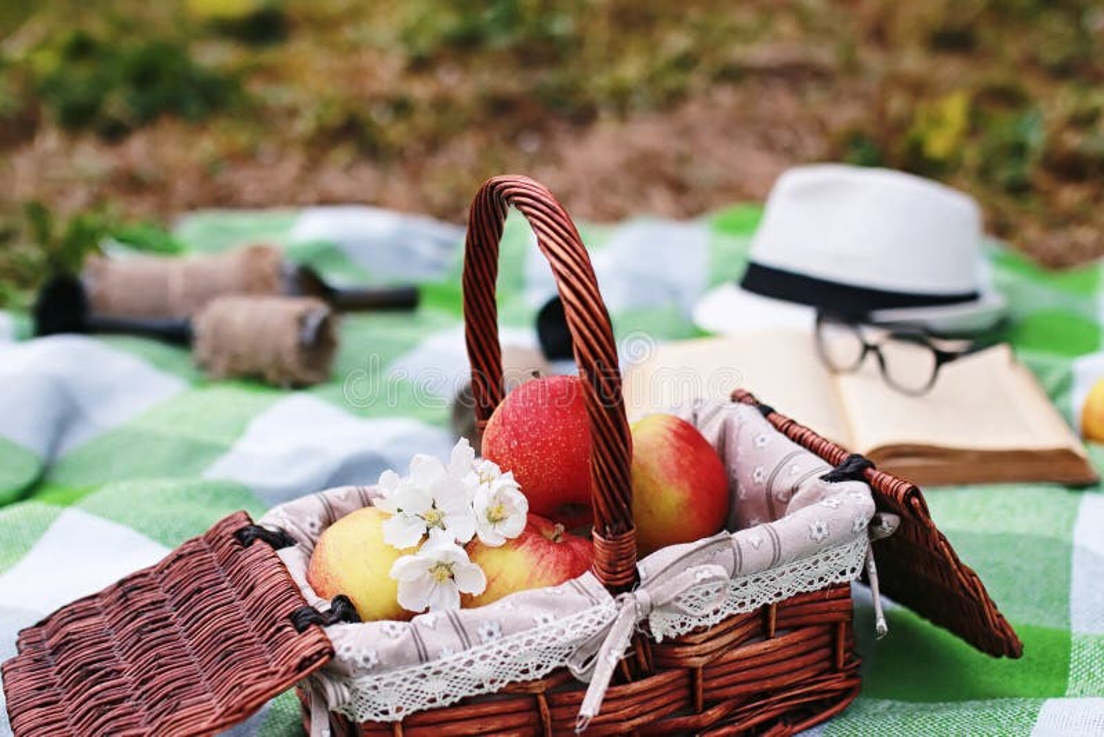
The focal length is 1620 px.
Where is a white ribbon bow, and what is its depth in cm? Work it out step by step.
Location: (624, 627)
Opposite edges: (576, 730), (705, 563)
Apparent size = sqrt((705 - 576)**2 + (730 - 563)**2) = 211 px
Physical size ~ 10.8 cm
Depth = focal length * physical size / apparent size = 1620 * 10.8 / 211 = 82.9 cm
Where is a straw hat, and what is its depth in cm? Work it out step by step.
Location: (860, 256)
Opposite edges: (700, 300), (979, 247)
Apparent size = sqrt((979 - 700)**2 + (300 - 247)**2) = 284 px
Physical size ~ 23.5 cm
Depth = focal length * physical size / apparent size = 1620 * 23.5 / 284 = 134.0 cm
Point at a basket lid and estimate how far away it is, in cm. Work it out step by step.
Location: (915, 552)
Opposite edges: (741, 389), (1009, 654)
Apparent size = sqrt((1009 - 741)**2 + (654 - 389)**2) = 377 px
Physical size ~ 21.3 cm
Depth = focal length * physical size / apparent size = 1620 * 21.3 / 377 = 91.5 cm
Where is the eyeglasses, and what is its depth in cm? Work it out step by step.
Location: (890, 349)
Opposite edges: (817, 338), (986, 347)
Apparent size = sqrt((986 - 817)**2 + (347 - 338)**2) = 169 px
Physical size ~ 13.3 cm
Depth = focal length * physical size / apparent size = 1620 * 13.3 / 169 = 127.5 cm
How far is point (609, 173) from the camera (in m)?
1.863
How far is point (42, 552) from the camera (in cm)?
105.2
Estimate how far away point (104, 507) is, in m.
1.083
